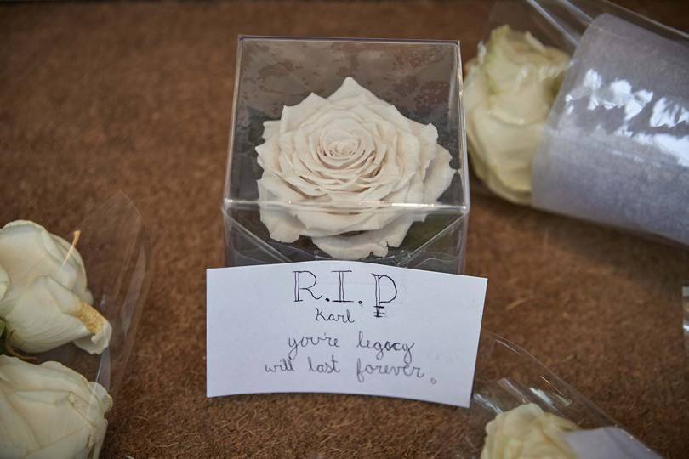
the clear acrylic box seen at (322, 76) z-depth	0.475 m
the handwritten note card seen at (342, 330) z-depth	0.456 m
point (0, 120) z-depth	0.581 m
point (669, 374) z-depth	0.491 m
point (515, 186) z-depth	0.536 m
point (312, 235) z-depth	0.435 m
